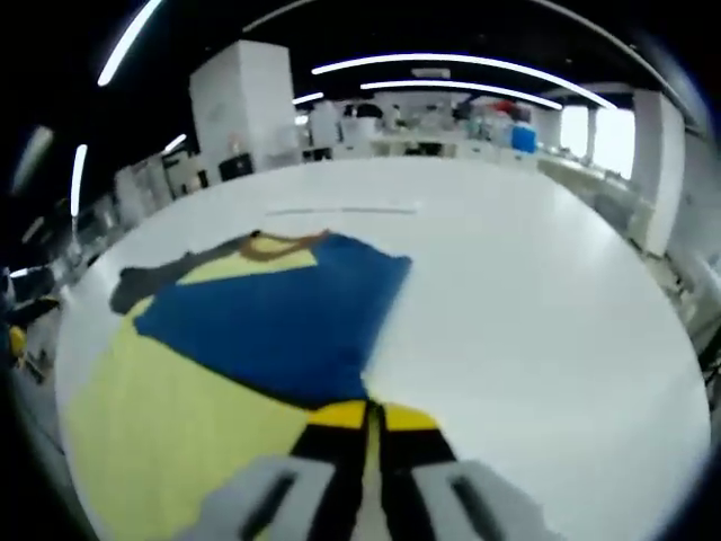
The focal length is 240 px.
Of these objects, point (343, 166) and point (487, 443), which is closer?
point (487, 443)

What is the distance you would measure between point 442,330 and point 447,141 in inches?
90.23

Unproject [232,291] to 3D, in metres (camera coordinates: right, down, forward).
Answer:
(-0.140, -0.001, 0.213)

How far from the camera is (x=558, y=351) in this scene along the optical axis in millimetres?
127

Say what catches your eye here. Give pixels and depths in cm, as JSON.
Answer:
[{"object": "table", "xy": [541, 338], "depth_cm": 13.8}]

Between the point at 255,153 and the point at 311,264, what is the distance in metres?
2.688

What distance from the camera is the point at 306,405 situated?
12.1cm

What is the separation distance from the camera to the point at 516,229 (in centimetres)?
27.5

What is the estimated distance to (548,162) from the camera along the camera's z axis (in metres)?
1.689

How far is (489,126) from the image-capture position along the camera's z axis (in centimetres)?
406.6

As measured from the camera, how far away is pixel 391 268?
0.211 m

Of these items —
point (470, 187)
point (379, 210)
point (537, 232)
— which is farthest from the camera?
point (470, 187)

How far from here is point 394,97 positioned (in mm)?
4752

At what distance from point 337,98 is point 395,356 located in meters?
6.588

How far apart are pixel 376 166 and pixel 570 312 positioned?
678 millimetres

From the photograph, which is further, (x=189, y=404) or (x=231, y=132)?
(x=231, y=132)

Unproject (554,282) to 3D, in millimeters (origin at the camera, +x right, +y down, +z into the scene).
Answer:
(185, -10, 184)

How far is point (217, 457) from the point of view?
92 mm
